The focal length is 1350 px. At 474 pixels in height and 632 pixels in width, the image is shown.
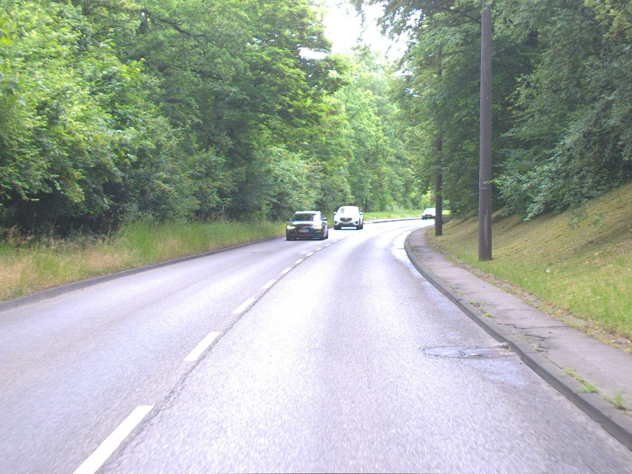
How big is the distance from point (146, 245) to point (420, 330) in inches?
676

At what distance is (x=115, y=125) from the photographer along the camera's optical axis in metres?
30.0

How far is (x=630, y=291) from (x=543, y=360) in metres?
5.16

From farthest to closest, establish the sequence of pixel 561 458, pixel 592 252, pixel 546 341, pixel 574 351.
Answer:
pixel 592 252
pixel 546 341
pixel 574 351
pixel 561 458

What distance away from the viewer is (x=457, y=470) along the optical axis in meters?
8.19

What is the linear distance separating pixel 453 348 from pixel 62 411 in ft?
19.3

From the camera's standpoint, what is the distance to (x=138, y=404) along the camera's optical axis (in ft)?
34.4

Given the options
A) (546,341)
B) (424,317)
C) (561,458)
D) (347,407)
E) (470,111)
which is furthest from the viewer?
(470,111)

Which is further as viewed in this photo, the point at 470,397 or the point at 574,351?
the point at 574,351

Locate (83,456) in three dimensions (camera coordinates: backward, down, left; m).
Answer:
(-8.37, 1.35, 1.43)

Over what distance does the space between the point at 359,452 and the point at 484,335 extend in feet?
27.0

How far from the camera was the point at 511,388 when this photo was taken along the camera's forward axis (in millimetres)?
11594

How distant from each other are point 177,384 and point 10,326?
19.5ft

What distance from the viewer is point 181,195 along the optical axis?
4570 cm

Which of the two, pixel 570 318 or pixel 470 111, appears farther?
pixel 470 111

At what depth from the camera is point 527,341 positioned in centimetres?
1489

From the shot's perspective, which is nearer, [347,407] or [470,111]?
[347,407]

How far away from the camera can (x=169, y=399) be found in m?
10.8

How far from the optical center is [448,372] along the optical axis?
41.8 ft

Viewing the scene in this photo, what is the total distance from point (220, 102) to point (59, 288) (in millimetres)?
38720

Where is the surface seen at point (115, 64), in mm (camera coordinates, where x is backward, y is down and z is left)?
(-35722, -4528, 5303)

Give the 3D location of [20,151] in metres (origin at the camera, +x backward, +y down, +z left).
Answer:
(-22.87, -1.44, 4.99)

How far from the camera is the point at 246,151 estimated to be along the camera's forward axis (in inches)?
2706
